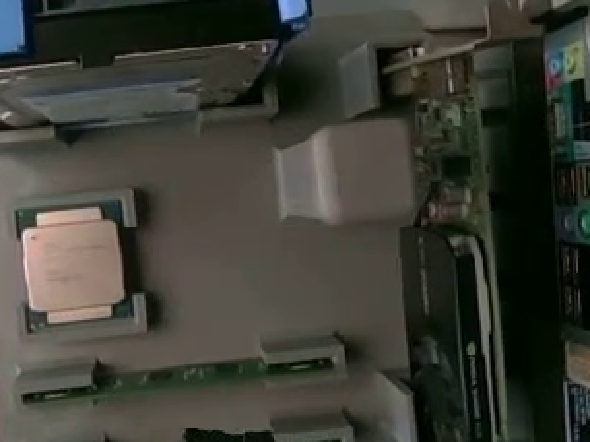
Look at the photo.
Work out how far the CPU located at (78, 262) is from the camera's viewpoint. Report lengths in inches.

The camera is 13.0 in from the CPU located at (78, 262).

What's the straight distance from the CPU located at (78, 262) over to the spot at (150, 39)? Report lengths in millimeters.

About 156 mm apart.

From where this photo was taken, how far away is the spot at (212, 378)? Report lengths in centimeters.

Looks like 35.1 cm.

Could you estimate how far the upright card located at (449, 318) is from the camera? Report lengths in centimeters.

30.2 cm, roughly.

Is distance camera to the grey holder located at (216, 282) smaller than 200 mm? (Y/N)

N.

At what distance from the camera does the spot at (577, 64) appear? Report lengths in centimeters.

Looks like 33.9 cm.

